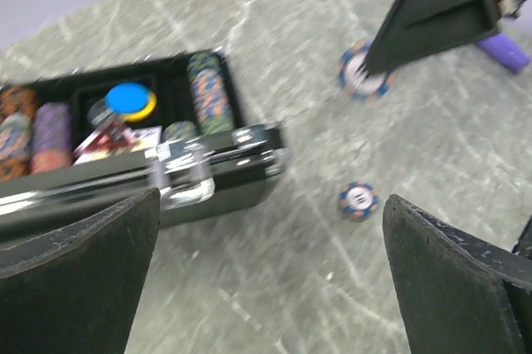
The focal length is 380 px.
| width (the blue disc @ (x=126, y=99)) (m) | 0.05 |
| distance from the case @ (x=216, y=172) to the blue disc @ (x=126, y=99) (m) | 0.34 |
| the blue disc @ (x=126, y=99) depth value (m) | 0.48 |
